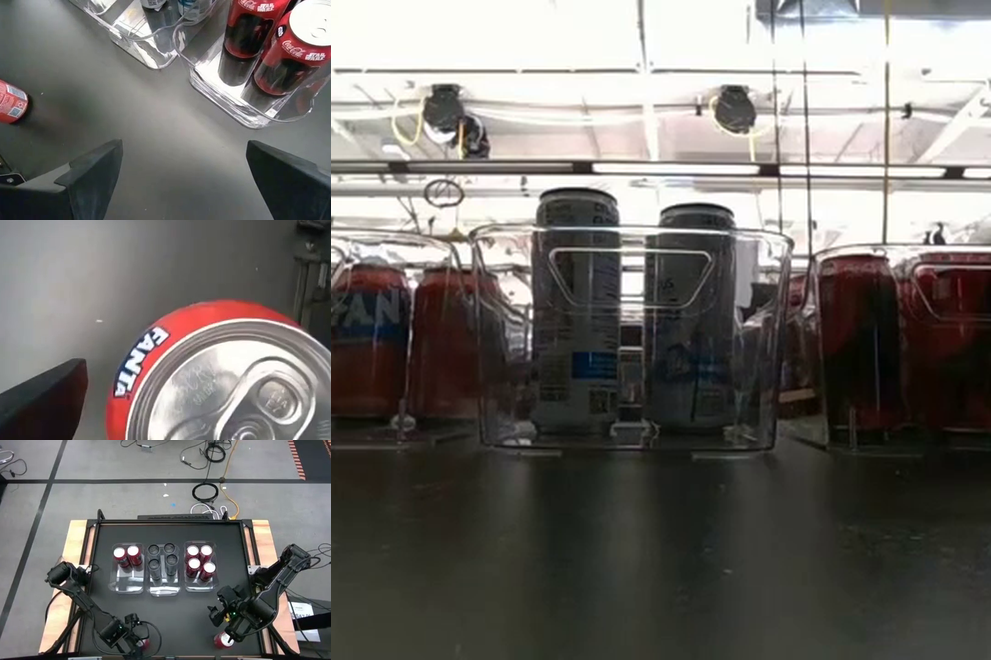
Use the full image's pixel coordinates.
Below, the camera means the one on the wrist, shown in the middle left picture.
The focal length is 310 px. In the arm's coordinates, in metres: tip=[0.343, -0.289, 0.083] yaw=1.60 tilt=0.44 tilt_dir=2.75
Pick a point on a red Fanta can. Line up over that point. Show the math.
Red Fanta can: pixel (237, 403)
Spot straight below the gripper: (202, 373)
Error right in the picture ≈ -0.004 m
Error up in the picture ≈ -0.001 m
Picture right, in the arm's axes = (cos(yaw), sin(yaw)) = (cos(1.60), sin(1.60)) = (-0.029, 1.000)
Picture up, in the arm's axes = (-sin(yaw), cos(yaw)) = (-1.000, -0.029)
Move = error right × picture right + error up × picture up = -0.004 × (-0.029, 1.000) + (-0.001) × (-1.000, -0.029) = (0.001, -0.004) m
New position = tip + move = (0.343, -0.289) + (0.001, -0.004) = (0.344, -0.293) m
Distance to move = √(0.001² + (-0.004)²) = 0.004 m
Lined up before the move (within 0.02 m)? 0.004 < 0.02, so yes
